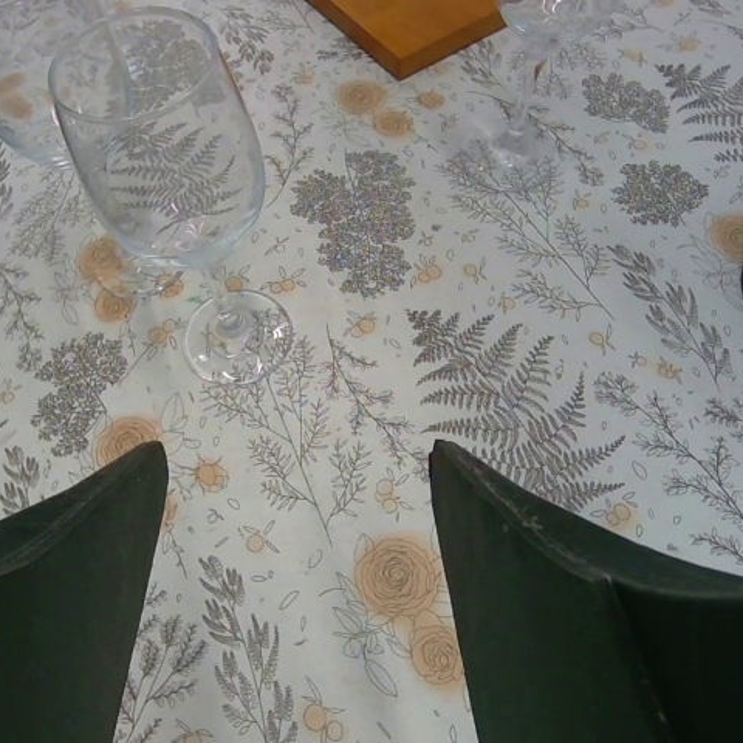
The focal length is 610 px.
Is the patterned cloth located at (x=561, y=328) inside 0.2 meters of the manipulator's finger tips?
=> nope
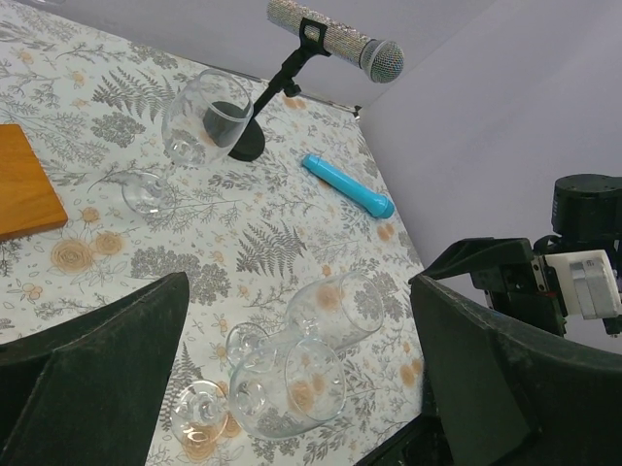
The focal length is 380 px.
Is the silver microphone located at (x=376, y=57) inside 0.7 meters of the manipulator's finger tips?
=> yep
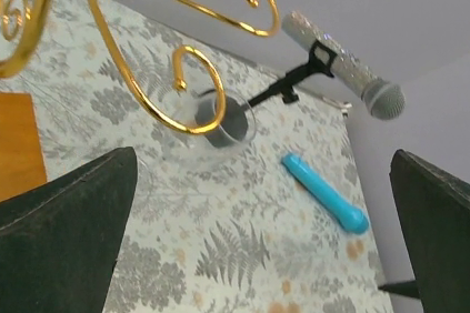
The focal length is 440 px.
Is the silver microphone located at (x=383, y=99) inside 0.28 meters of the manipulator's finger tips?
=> nope
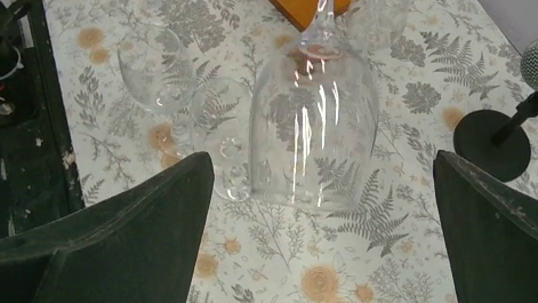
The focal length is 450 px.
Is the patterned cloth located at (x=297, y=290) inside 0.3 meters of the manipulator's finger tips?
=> nope
